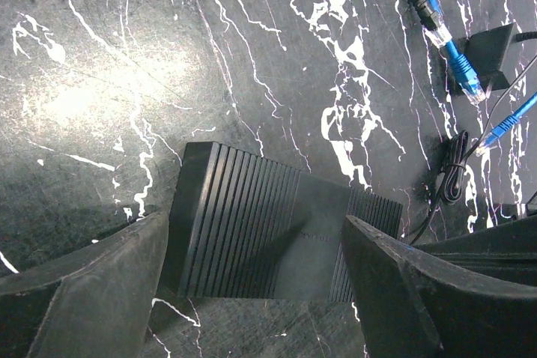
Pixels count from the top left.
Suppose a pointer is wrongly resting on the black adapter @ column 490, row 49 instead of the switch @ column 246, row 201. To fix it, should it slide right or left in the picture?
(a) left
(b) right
a
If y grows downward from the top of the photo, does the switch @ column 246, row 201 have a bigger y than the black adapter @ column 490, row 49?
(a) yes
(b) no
a
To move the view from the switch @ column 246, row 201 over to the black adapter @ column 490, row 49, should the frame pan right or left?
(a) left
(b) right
b
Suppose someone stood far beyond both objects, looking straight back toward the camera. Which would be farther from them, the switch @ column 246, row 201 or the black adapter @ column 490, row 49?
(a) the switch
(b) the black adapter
a
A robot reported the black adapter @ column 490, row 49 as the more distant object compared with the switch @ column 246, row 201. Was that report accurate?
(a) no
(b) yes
b
